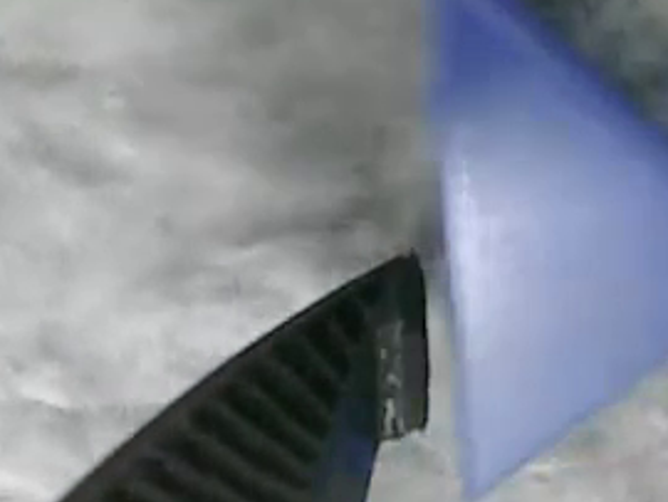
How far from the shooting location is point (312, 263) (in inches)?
4.91

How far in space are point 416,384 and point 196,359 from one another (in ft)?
0.093

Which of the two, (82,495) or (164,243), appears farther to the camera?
(164,243)

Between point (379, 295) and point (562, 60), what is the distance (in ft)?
0.105

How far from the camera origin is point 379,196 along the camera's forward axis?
0.118 m

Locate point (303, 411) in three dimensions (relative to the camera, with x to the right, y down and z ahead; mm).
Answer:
(-3, 15, 106)

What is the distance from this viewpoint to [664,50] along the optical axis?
0.104 meters

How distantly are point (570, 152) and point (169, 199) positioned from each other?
4.3cm

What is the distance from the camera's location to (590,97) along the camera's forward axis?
101mm

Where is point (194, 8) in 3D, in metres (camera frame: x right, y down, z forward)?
(-0.013, -0.023, 0.108)

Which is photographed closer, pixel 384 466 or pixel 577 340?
pixel 577 340

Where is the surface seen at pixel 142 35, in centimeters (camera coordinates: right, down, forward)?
(-1.8, -2.1, 11.1)

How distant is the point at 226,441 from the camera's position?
10.2 cm

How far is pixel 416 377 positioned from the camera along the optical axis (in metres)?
0.120

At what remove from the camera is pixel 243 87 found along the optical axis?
113mm

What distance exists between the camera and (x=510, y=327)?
4.42 inches

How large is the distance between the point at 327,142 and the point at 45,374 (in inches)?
1.83

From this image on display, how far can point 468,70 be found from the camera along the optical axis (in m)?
0.101
